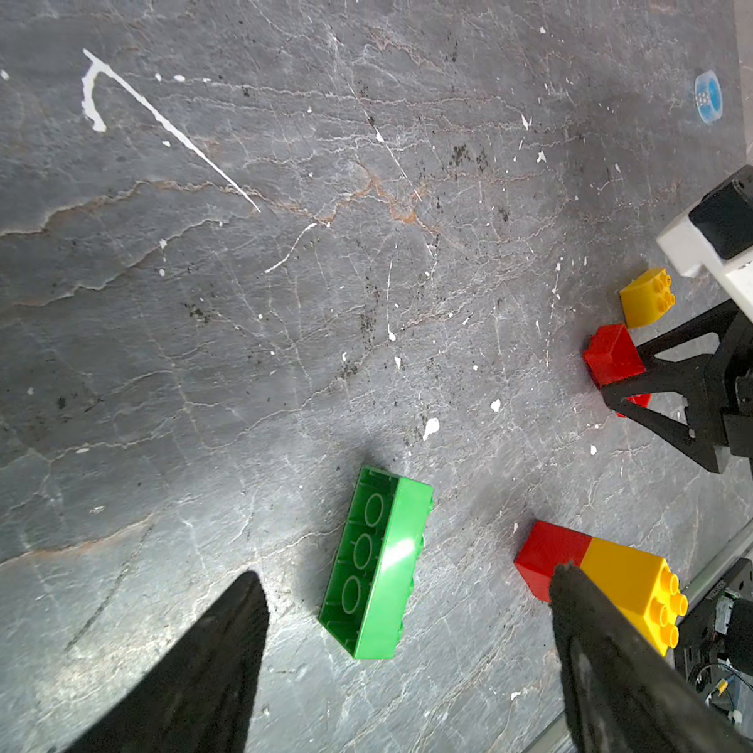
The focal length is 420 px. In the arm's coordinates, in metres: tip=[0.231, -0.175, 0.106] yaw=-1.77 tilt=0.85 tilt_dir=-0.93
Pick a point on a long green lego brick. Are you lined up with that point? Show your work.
Long green lego brick: pixel (368, 594)
Spot straight below the gripper: (270, 519)
Error right in the picture ≈ 0.029 m
Error up in the picture ≈ -0.025 m
Picture right, in the arm's axes = (cos(yaw), sin(yaw)) = (cos(-1.77), sin(-1.77)) = (-0.198, -0.980)
Picture up, in the arm's axes = (-sin(yaw), cos(yaw)) = (0.980, -0.198)
Move = error right * picture right + error up * picture up = 0.029 * (-0.198, -0.980) + (-0.025) * (0.980, -0.198) = (-0.030, -0.023) m
Target = tip + move = (0.231, -0.175) + (-0.030, -0.023) = (0.201, -0.198) m
Distance to move = sqrt((-0.030)^2 + (-0.023)^2) = 0.038 m
Lined up (within 0.02 m)? 0.038 >= 0.02, so no
